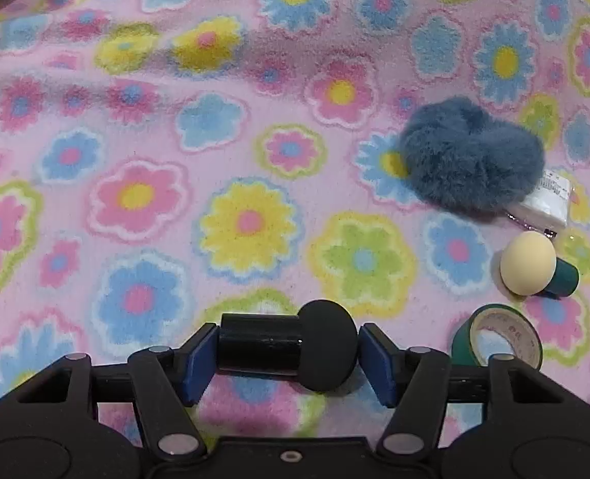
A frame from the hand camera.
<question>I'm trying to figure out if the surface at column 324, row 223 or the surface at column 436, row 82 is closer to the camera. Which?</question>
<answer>surface at column 324, row 223</answer>
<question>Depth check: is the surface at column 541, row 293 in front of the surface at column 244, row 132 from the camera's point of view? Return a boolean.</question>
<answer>true</answer>
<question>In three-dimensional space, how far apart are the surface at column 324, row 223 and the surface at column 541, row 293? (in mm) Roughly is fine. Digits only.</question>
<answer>148</answer>
